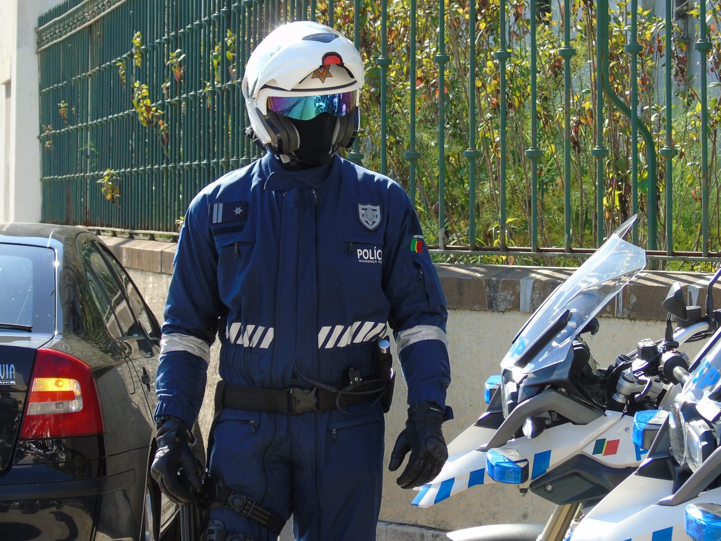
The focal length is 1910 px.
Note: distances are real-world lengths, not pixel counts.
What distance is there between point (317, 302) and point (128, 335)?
3036 millimetres

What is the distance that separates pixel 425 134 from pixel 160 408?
625cm

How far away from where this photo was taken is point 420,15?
34.3 ft

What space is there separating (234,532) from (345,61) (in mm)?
1307

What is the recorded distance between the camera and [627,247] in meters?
4.99

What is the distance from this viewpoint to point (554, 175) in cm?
1022

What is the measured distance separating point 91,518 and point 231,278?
1.29m

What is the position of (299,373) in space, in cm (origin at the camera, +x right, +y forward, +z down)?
(-16, 503, 27)

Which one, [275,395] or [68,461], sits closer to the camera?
[275,395]

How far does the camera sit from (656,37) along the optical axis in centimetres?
836

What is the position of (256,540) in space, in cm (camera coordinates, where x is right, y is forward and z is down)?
(-27, 491, 69)

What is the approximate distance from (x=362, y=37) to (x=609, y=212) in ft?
6.39

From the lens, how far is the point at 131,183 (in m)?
15.0

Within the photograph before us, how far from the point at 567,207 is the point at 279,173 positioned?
2828 millimetres

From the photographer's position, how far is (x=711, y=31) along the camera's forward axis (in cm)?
938

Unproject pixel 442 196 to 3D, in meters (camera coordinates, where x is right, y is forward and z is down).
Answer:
(0.37, 8.67, -0.34)

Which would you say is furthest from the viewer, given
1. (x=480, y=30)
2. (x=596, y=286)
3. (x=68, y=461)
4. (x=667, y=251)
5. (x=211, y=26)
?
(x=211, y=26)

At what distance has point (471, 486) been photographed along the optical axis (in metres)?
4.84

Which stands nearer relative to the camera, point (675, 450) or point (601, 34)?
point (675, 450)

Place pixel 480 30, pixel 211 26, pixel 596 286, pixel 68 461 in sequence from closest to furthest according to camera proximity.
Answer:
pixel 596 286, pixel 68 461, pixel 480 30, pixel 211 26

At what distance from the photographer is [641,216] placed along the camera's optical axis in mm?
8254

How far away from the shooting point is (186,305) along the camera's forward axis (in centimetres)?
529

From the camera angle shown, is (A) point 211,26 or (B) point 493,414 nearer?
(B) point 493,414
